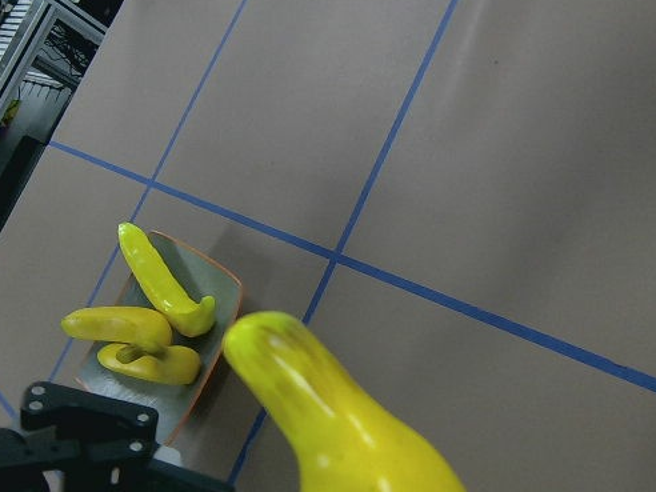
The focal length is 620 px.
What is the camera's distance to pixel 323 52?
80.0cm

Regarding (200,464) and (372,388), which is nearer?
(372,388)

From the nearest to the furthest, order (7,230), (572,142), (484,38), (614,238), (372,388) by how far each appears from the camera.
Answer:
(614,238), (572,142), (372,388), (484,38), (7,230)

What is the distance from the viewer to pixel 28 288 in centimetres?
105.8

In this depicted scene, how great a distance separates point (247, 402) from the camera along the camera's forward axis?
0.672 meters

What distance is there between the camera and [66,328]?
70.8 centimetres

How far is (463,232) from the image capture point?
579mm

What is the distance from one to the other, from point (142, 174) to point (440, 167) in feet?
1.740

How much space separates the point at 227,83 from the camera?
0.911 meters

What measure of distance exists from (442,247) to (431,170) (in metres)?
0.089

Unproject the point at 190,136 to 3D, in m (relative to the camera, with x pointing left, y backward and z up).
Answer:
(0.205, -0.921, 0.163)

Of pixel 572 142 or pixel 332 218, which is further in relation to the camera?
pixel 332 218

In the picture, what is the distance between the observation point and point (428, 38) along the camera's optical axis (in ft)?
2.280

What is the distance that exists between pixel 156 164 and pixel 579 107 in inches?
24.94

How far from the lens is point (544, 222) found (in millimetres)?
533

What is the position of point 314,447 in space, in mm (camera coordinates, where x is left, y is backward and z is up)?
(3, -128, -42)

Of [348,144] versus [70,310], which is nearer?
[348,144]

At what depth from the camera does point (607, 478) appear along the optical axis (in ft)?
1.434

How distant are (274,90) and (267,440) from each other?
0.458 metres

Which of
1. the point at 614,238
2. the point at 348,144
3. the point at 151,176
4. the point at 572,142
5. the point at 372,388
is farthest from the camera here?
the point at 151,176

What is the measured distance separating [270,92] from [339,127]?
6.21 inches

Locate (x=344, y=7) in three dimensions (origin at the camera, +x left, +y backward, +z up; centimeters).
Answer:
(-2.2, -80.6, 31.5)

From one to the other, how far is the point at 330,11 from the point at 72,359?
24.07 inches
